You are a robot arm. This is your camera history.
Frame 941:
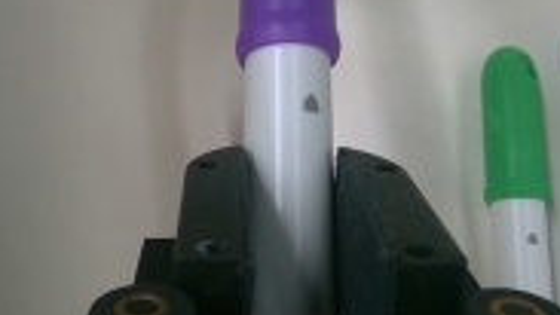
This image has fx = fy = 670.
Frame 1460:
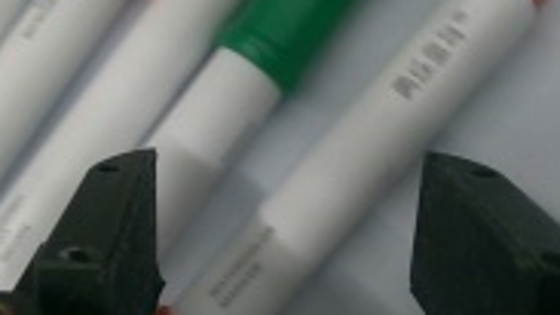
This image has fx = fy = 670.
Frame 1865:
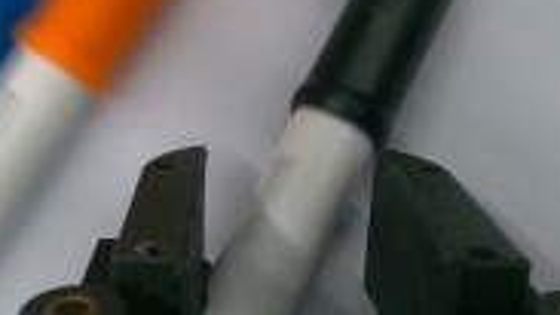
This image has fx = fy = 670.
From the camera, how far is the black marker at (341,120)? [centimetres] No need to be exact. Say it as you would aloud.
eleven centimetres
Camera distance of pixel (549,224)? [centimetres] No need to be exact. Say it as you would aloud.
twelve centimetres
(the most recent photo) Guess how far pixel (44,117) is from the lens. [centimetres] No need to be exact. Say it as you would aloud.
eleven centimetres
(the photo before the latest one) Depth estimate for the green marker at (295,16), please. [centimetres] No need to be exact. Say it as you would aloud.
twelve centimetres
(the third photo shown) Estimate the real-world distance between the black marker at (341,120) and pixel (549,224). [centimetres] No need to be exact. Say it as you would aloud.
four centimetres
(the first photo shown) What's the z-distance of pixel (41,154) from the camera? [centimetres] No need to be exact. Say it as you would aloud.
eleven centimetres
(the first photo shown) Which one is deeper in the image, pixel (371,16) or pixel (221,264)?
pixel (371,16)
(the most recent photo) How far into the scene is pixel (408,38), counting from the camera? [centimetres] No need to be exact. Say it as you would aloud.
eleven centimetres
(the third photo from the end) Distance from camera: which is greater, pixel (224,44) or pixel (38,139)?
pixel (224,44)
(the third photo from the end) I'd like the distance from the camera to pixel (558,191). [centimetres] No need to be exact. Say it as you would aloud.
nineteen centimetres
